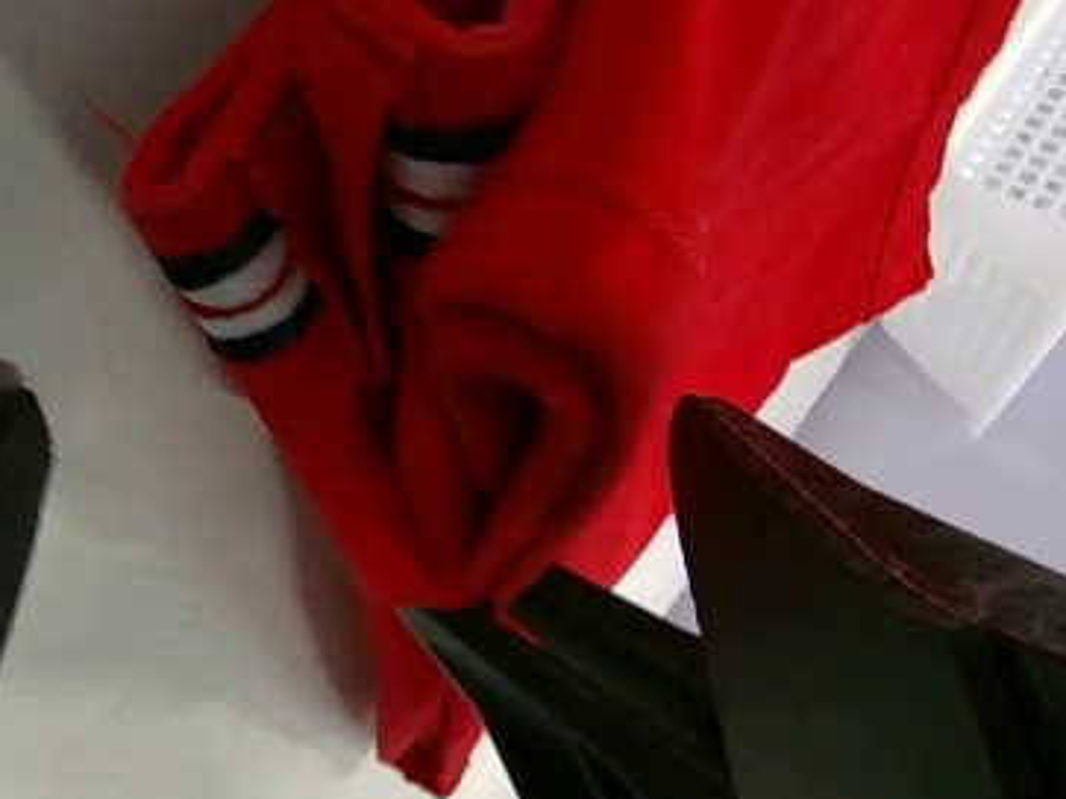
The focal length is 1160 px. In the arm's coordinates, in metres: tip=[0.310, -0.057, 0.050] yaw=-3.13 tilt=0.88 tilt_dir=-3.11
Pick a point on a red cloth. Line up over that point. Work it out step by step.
Red cloth: pixel (632, 45)
Spot straight below the gripper: (282, 371)
Error right in the picture: about 0.030 m
Error up in the picture: about 0.050 m
Picture right, in the arm's axes = (cos(yaw), sin(yaw)) = (cos(-3.13), sin(-3.13)) = (-1.000, -0.012)
Picture up, in the arm's axes = (-sin(yaw), cos(yaw)) = (0.012, -1.000)
Move = error right * picture right + error up * picture up = 0.030 * (-1.000, -0.012) + 0.050 * (0.012, -1.000) = (-0.029, -0.050) m
Target = tip + move = (0.310, -0.057) + (-0.029, -0.050) = (0.281, -0.107) m
Distance to move = sqrt((-0.029)^2 + (-0.050)^2) = 0.058 m
Lined up already (within 0.02 m)? 0.058 >= 0.02, so no
